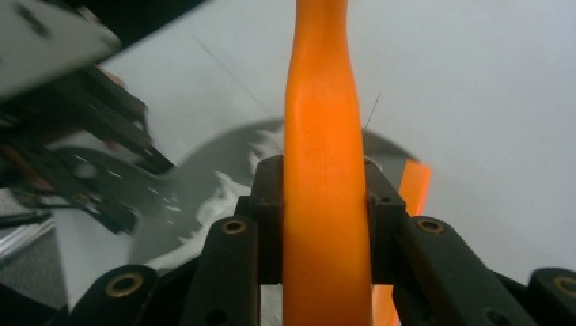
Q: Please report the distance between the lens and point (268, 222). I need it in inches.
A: 3.1 inches
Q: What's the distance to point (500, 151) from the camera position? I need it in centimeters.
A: 18.8 centimeters
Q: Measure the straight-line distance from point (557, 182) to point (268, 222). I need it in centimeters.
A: 18.8 centimeters
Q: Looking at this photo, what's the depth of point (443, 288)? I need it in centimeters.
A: 5.1 centimeters
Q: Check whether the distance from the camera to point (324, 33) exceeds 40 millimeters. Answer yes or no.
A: yes
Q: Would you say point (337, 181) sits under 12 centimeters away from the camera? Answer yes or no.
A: yes
